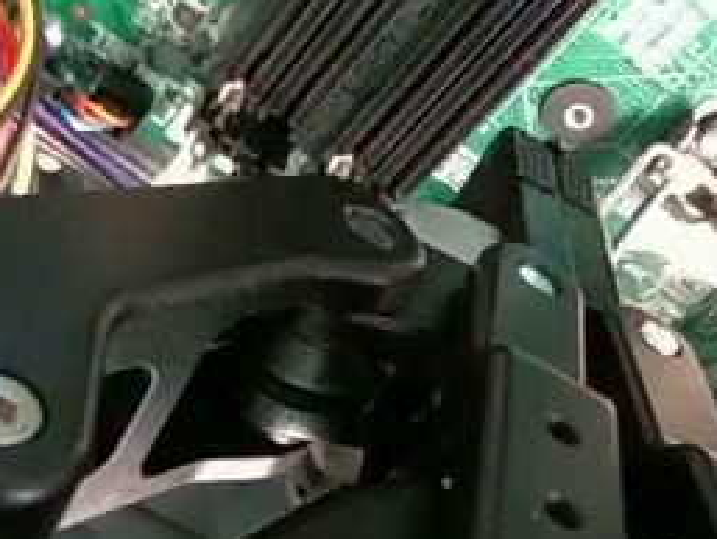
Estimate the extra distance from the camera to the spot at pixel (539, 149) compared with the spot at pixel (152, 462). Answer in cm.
5.2 cm

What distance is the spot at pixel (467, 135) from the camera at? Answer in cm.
17.2 cm

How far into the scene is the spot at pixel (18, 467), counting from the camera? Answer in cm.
7.1 cm

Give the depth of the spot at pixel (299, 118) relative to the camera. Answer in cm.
17.4 cm

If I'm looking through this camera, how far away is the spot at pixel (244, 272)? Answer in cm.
10.0 cm

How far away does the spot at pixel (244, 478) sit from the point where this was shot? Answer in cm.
10.6 cm

